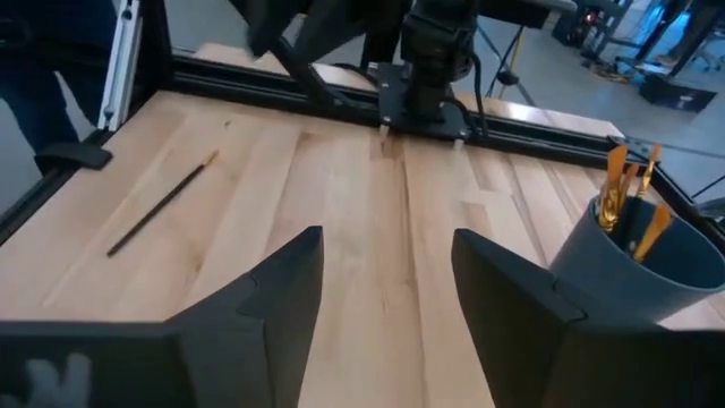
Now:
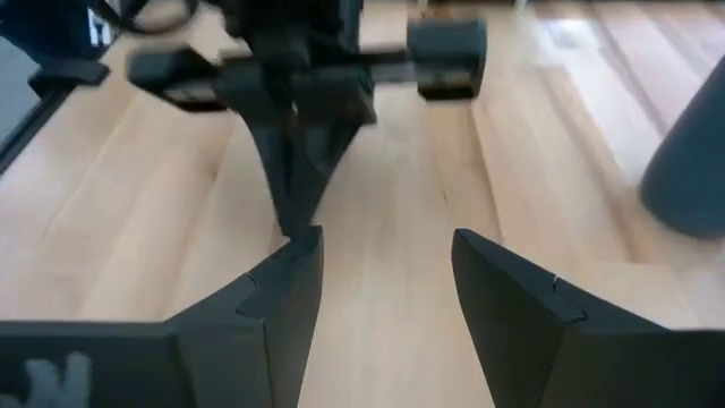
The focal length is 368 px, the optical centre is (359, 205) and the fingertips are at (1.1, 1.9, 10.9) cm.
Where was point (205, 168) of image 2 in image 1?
[191, 258]
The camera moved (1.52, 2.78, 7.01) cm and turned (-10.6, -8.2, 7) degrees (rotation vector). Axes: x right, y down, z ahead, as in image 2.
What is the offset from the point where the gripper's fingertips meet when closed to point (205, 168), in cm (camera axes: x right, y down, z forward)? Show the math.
Match in image 1: (191, 258)
Lens distortion: small
Without the rotation = (191, 258) rotated by (10.6, 8.2, -7) degrees = (256, 204)
Shift in x = 256 − 205 = 51 px
Pixels from centre = 256 − 359 = -103 px
Depth = (focal length × move right − pixels from centre × move ahead) / shift = (368 × 1.52 − (-103) × 7.01) / 51 = (559.36 − (-722.03)) / 51 = 1281.39 / 51 = 25.1 cm
Right of the camera = (x − centre x) × depth / focal length = (205 − 359) × 25.1 / 368 = -10.5 cm
Down from the camera = (y − centre y) × depth / focal length = (168 − 205) × 25.1 / 368 = -2.5 cm
From the fingertips = (right, down, depth) − fingertips = (-10.5, -2.5, 25.1) − (1.1, 1.9, 10.9) = (-11.6, -4.4, 14.2) cm
Between the fingers? no
